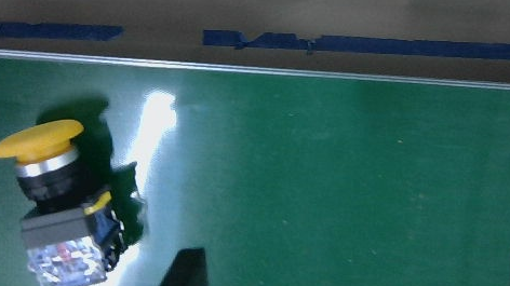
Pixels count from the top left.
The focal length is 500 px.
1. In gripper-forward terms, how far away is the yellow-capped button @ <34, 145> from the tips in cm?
Approx. 7.9 cm
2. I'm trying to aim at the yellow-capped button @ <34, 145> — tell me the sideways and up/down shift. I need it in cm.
14.7 cm to the left, then 1.6 cm up
